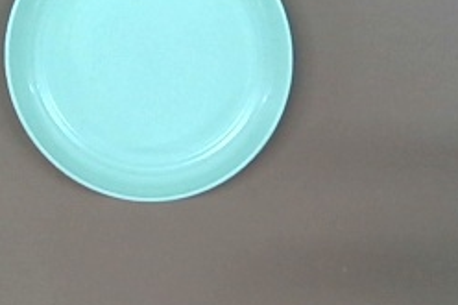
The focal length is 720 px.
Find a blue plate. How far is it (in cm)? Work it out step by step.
Location: (148, 45)
Edges: (6, 57), (290, 57)
Span in pixels = 290 - 6 = 284 px
Real span ≈ 19.6 cm
Distance = focal length · real span / span in pixels = 720 · 19.6 / 284 = 49.7 cm
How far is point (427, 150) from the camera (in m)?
0.54
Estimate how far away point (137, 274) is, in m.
0.57
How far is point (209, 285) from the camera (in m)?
0.57
